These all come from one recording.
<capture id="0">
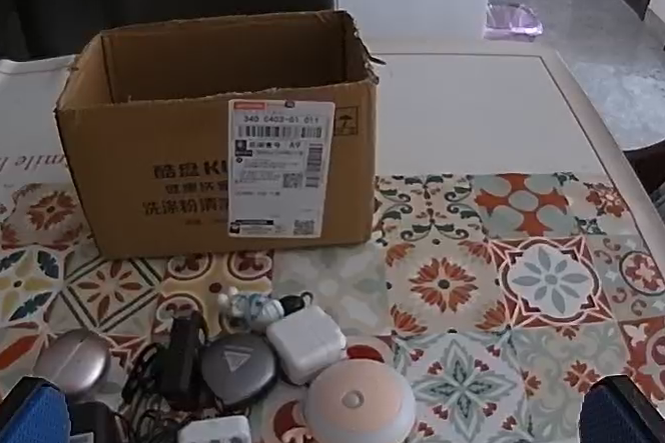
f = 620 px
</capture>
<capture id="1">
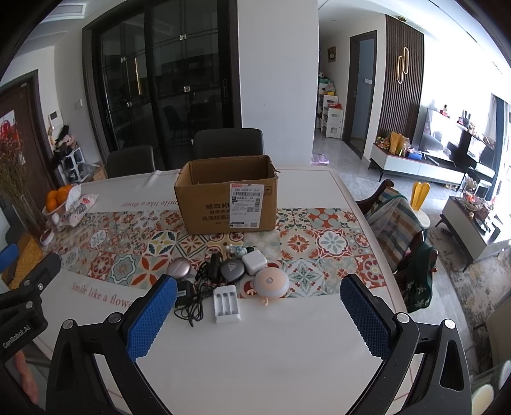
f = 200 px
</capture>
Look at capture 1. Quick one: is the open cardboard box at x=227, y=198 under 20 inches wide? yes
